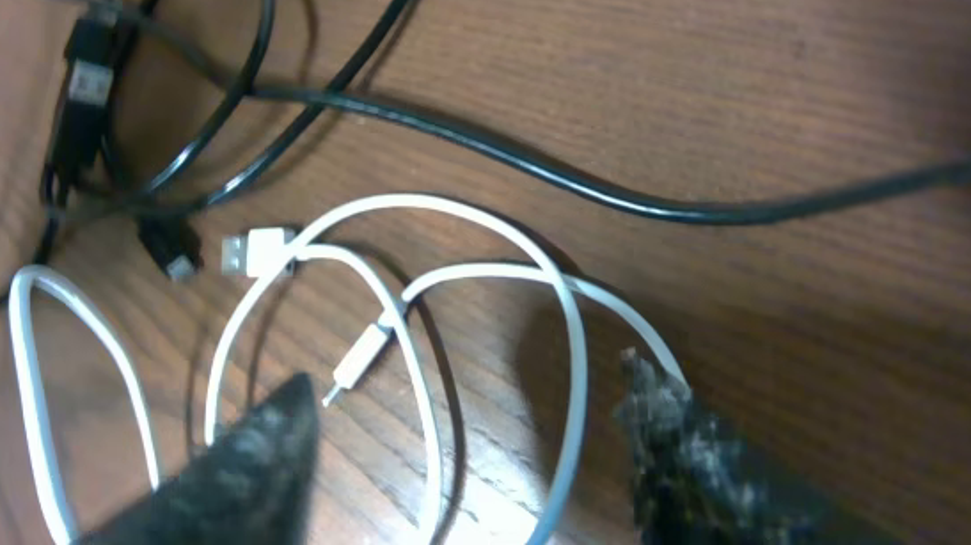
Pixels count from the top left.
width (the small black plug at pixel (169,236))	1.7cm
